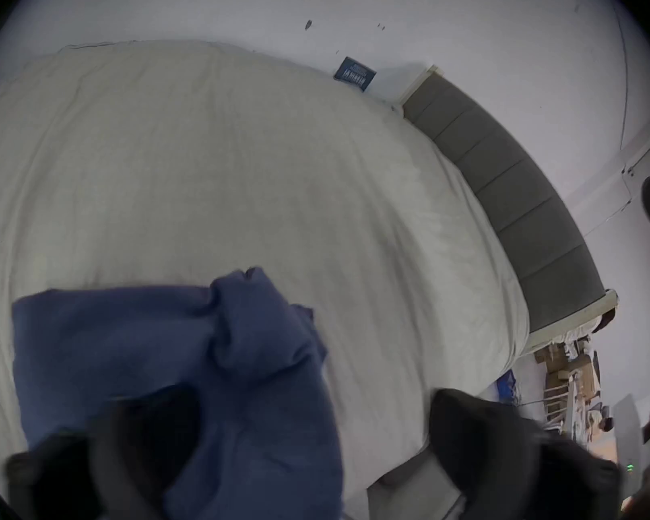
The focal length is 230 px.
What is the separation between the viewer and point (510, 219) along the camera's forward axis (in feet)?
1.878

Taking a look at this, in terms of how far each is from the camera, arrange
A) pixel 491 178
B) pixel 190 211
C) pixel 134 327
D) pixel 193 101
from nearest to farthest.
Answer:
pixel 134 327 < pixel 190 211 < pixel 193 101 < pixel 491 178

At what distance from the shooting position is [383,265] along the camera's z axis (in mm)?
298

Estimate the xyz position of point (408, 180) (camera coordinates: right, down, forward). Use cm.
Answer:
(18.6, -18.0, 47.5)

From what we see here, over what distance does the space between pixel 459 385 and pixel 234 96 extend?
601mm

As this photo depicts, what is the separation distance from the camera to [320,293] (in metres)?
0.229

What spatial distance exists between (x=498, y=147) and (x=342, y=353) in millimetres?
851

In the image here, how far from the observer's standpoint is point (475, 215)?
61.4 centimetres

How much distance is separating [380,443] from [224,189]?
12.42 inches

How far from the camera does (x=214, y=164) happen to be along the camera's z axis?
228mm

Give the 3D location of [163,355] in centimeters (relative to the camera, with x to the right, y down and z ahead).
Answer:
(-9.3, 5.3, 10.2)

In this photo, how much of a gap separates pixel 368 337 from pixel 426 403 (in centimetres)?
12.6

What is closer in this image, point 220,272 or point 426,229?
point 220,272

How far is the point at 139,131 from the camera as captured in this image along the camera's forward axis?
190mm

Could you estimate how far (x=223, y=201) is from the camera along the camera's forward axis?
0.216m

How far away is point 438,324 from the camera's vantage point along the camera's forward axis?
309 millimetres

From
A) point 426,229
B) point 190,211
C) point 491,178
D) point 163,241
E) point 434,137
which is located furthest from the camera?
point 434,137

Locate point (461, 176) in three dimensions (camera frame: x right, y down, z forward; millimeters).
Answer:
(485, -306, 698)

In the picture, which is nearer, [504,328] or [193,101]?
[193,101]

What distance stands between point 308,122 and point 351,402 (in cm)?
44.6

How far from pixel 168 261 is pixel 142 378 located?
102 millimetres

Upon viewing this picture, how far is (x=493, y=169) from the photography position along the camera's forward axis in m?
0.613

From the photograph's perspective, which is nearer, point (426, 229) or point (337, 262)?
point (337, 262)
